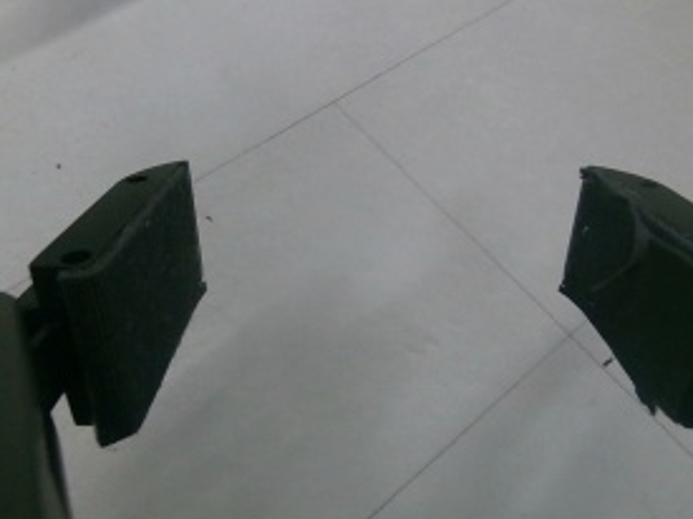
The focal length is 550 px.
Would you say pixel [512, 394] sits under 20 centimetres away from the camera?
Yes

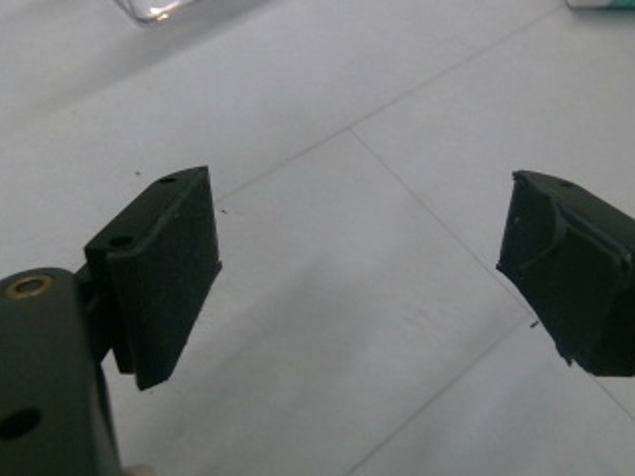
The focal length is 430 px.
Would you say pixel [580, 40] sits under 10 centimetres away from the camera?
No

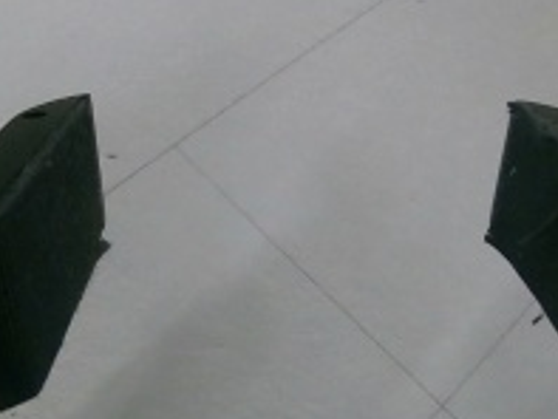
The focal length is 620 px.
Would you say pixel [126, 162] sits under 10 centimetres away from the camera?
No

